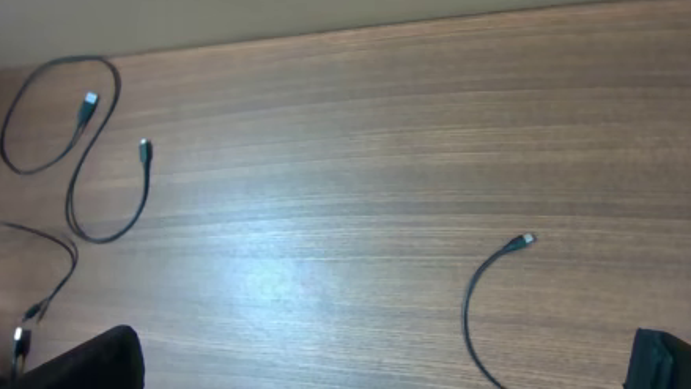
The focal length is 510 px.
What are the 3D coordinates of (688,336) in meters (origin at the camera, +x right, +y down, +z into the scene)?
(0.280, 0.116, 0.395)

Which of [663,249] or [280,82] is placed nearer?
[663,249]

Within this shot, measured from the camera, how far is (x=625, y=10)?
0.49 meters

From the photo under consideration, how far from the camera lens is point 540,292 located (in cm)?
44.8

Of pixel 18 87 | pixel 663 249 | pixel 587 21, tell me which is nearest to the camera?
pixel 663 249

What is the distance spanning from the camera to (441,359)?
1.523 feet

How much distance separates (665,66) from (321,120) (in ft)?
1.19

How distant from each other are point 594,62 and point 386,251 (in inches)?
11.22

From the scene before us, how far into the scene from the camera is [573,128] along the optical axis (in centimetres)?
47.9

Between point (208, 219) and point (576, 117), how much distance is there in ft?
1.37

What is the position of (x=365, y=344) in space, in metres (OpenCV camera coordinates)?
(0.021, 0.142, 0.495)

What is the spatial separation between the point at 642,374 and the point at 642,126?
440mm

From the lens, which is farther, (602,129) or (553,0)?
(553,0)

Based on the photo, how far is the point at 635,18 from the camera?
0.49 metres

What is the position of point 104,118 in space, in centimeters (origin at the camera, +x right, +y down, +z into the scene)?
(-32.5, -10.4, 72.2)

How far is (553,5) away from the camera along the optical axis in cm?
52.4

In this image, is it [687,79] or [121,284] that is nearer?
[687,79]

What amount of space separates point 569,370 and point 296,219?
305 millimetres

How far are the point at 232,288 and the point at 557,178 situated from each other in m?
0.36

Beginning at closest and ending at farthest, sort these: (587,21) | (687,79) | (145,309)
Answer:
(687,79) → (587,21) → (145,309)

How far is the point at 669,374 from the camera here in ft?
0.27

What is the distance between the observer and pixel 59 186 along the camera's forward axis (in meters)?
0.71

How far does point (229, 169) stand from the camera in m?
0.62
